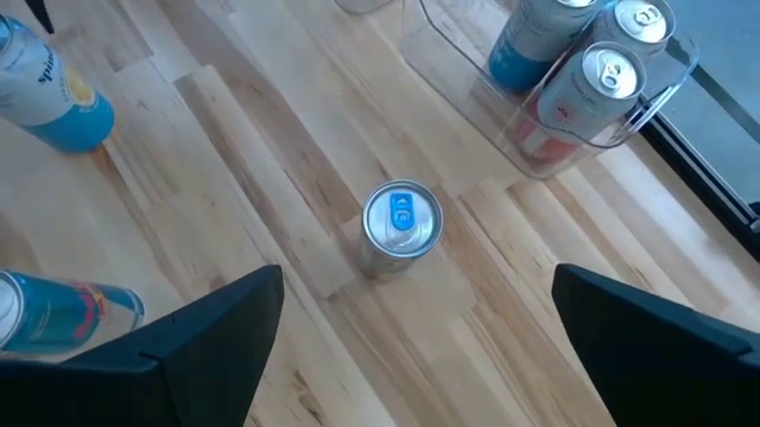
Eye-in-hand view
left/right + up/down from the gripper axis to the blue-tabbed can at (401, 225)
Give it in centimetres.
left: 0.2 cm; down: 3.8 cm
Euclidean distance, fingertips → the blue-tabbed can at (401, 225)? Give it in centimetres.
13.8 cm
